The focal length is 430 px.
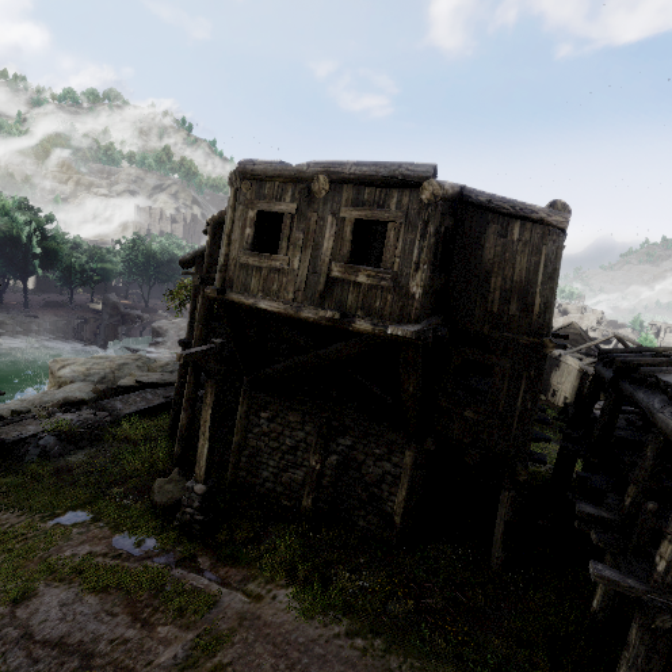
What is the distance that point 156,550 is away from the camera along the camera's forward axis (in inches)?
365

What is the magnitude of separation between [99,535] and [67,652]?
318cm

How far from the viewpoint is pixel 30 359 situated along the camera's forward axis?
121ft

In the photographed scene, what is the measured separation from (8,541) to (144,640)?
14.5 ft

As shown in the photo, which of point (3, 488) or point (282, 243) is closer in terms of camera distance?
point (282, 243)

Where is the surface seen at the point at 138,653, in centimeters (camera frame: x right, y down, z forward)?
(-319, 509, 687)

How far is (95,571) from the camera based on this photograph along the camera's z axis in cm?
852

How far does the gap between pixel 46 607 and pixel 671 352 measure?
60.4 feet

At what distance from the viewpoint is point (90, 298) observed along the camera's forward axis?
66486 millimetres

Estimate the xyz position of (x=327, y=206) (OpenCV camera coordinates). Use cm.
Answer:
(-21, -270, 893)

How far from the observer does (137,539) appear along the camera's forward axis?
9.60m

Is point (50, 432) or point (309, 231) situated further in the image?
point (50, 432)

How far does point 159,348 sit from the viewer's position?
1979 inches

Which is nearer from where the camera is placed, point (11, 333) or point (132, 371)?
point (132, 371)

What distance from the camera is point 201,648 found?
7.11 meters

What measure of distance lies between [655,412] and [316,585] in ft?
23.9

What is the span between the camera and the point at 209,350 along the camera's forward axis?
9580 millimetres

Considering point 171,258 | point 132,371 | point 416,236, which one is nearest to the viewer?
point 416,236

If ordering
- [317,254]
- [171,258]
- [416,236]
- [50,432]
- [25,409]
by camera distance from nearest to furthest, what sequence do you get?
[416,236] < [317,254] < [50,432] < [25,409] < [171,258]

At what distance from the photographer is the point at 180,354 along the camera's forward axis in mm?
8716

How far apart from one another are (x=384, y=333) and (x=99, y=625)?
716 centimetres

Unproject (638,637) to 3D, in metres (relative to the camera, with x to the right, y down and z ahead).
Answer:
(4.24, 4.23, 6.58)

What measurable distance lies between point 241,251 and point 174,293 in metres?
17.9
